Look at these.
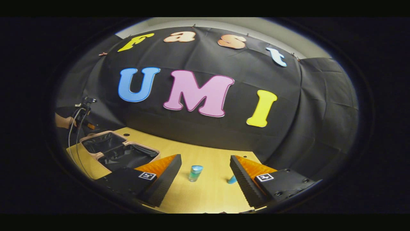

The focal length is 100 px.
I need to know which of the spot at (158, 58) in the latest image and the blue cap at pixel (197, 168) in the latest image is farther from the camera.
The spot at (158, 58) in the latest image.
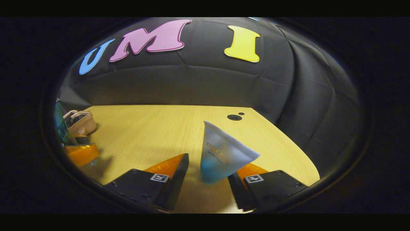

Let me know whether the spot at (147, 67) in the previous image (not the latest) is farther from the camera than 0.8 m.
No.
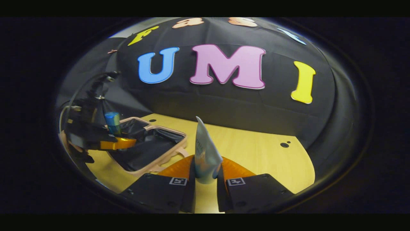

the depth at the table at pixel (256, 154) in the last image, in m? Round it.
0.37 m.
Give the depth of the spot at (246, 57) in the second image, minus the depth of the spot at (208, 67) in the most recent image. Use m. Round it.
-0.10 m.
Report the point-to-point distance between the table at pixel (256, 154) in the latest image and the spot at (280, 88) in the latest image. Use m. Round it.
0.39 m.
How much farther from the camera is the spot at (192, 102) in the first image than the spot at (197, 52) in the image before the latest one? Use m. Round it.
0.25 m.
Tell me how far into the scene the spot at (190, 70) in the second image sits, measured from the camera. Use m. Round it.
0.34 m.
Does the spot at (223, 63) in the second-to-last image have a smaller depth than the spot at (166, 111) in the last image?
Yes.
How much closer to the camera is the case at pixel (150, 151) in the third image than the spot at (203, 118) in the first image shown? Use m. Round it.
0.26 m.
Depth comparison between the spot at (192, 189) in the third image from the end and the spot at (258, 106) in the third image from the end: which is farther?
The spot at (258, 106) in the third image from the end.
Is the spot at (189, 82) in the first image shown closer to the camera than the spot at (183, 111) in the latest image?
Yes.
